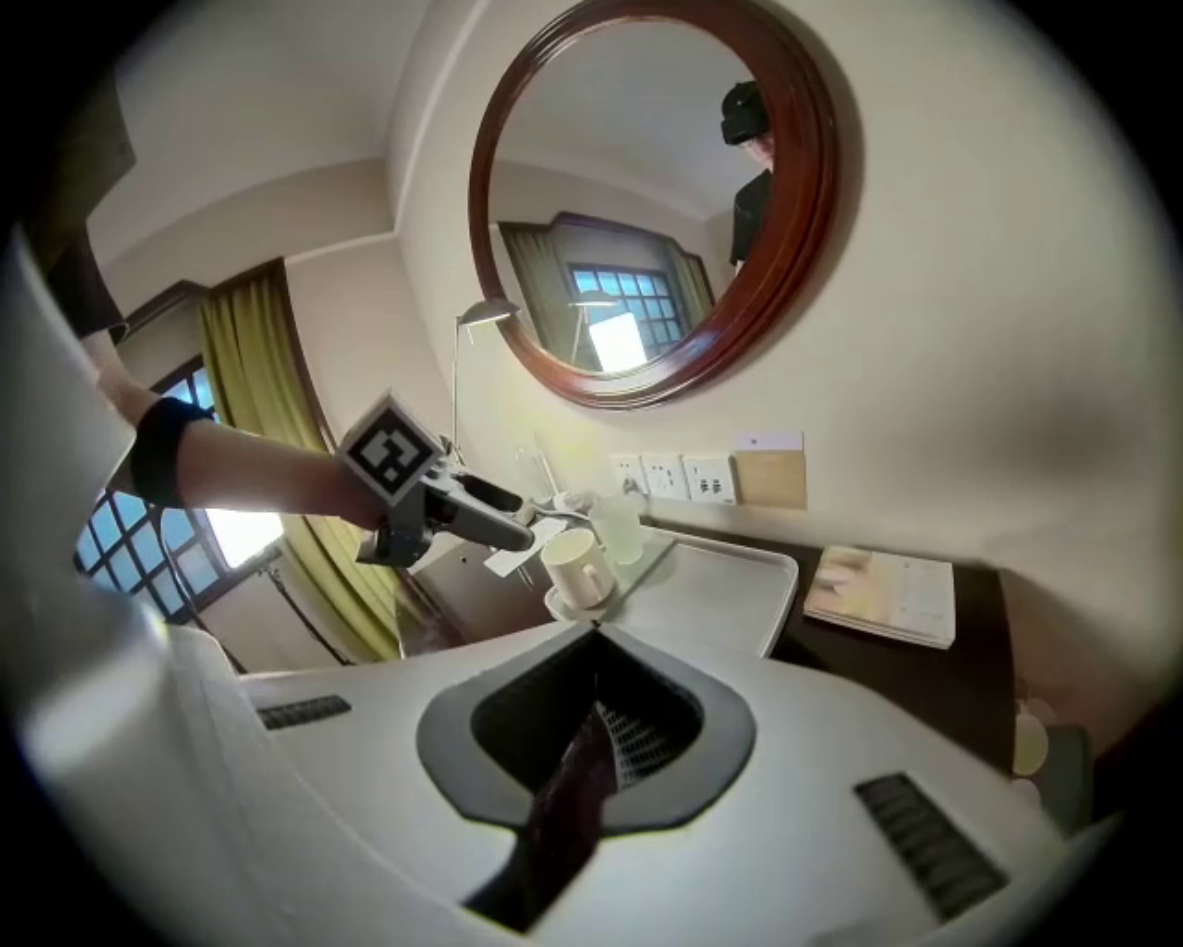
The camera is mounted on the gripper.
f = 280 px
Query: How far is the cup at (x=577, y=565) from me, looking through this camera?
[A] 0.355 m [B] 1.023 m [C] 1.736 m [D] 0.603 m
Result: A
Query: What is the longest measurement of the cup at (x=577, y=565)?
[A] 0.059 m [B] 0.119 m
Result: B
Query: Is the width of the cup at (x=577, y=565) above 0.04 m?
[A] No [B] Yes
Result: B
